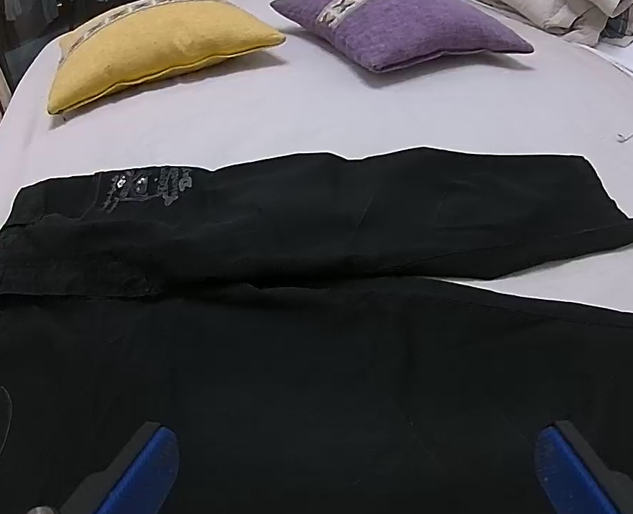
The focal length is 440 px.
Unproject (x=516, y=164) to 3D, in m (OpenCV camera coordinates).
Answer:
(0.256, -0.124, 0.528)

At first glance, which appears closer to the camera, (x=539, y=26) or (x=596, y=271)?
(x=596, y=271)

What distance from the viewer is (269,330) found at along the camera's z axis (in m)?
0.352

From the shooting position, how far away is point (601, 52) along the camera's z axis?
3.233ft

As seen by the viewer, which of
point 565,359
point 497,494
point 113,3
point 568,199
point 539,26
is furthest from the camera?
point 113,3

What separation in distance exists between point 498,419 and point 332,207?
257mm

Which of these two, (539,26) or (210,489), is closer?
(210,489)

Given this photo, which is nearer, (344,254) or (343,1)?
(344,254)

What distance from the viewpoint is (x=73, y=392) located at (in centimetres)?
31.0

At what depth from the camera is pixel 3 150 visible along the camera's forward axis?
24.15 inches

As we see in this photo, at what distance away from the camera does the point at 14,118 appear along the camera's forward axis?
0.703 meters

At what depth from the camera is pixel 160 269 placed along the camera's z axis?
37.9 cm

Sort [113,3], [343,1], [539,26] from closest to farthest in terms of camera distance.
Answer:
[343,1] → [539,26] → [113,3]

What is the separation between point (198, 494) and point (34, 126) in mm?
708

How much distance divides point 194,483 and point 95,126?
584 mm

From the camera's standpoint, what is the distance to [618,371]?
31.1cm

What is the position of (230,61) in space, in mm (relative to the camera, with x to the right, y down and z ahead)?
(-173, -383, 801)

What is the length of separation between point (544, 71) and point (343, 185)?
67.0cm

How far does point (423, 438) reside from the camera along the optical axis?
0.286 m

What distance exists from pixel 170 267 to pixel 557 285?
0.365 metres

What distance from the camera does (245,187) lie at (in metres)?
0.479

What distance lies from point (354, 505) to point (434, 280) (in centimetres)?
20.8

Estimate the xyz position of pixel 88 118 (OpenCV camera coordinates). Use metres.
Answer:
(-0.387, -0.239, 0.657)
